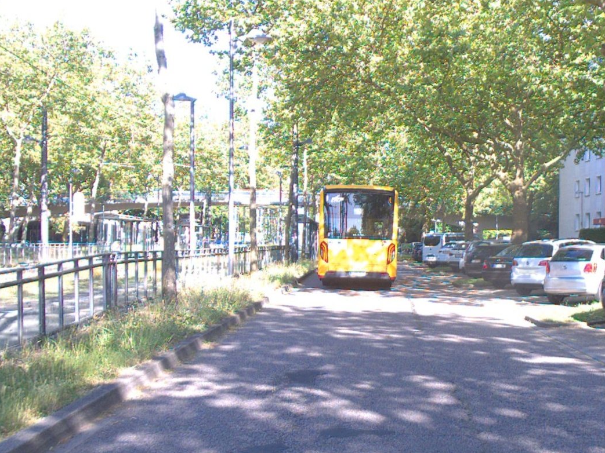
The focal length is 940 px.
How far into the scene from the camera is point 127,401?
8801mm

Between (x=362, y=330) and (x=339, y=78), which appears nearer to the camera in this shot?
(x=362, y=330)

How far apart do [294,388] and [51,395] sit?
2.79 meters

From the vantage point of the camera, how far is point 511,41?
29.5 m

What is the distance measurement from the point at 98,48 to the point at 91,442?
38059mm

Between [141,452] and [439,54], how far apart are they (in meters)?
23.9

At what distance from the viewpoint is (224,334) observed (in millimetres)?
15008

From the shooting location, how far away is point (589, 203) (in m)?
76.1

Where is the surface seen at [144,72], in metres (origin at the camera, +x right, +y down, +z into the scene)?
(-8.69, -8.16, 52.81)

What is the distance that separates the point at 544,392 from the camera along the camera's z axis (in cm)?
951

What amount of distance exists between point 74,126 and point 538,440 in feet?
157

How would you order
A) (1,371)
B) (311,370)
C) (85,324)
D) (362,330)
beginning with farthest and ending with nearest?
(362,330), (85,324), (311,370), (1,371)

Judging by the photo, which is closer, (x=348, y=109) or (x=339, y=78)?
(x=339, y=78)

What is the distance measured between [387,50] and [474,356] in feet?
72.9

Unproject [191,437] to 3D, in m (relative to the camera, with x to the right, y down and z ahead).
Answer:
(-0.86, 1.55, 7.32)

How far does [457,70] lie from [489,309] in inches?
484

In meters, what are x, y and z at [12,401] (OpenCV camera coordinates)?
(-2.29, 1.32, 7.62)

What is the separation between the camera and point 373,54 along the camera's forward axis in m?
35.9

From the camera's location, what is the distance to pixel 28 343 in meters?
10.9

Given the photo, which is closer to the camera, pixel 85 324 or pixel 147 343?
pixel 147 343

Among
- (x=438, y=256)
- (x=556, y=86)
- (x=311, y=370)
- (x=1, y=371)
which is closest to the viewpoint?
(x=1, y=371)

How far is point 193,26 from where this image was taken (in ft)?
92.6

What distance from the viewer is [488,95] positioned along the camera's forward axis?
37498 millimetres
